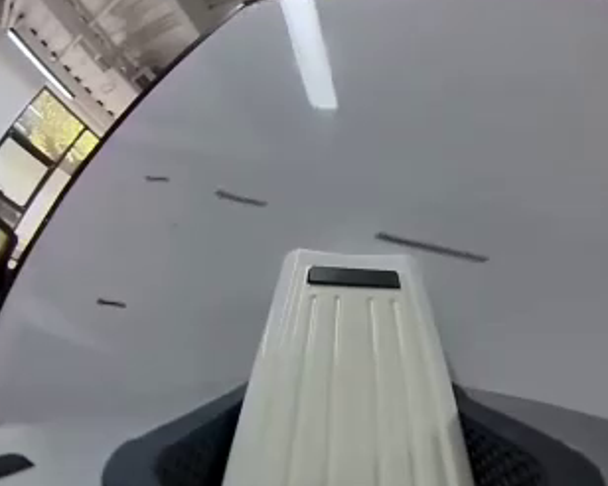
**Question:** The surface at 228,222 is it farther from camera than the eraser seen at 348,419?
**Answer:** Yep.

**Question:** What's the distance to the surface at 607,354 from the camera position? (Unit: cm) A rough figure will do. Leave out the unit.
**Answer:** 8

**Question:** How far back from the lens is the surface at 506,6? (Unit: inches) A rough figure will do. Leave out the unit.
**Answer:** 7

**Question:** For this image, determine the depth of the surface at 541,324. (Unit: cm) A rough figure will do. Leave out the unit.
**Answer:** 10

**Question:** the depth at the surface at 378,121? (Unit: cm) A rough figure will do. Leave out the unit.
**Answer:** 18

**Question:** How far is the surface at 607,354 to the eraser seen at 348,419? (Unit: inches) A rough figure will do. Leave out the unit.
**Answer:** 4

